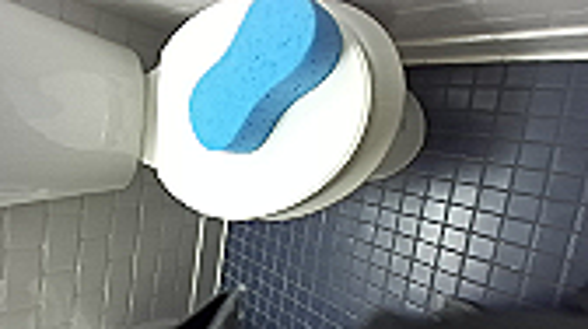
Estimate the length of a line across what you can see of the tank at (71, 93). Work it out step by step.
Physical size ≈ 33.4 cm
Endpoints: (71, 29), (71, 194)
Size in pixels = 194 - 29 = 165 px
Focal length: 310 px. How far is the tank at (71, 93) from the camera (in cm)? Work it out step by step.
Depth = focal length · physical size / size in pixels = 310 · 33.4 / 165 = 62.8 cm
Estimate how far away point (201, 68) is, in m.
0.547
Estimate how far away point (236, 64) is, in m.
0.387
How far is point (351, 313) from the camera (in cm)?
84.0
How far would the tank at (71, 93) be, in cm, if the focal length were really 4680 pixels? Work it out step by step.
Depth = focal length · physical size / size in pixels = 4680 · 33.4 / 165 = 947.3 cm
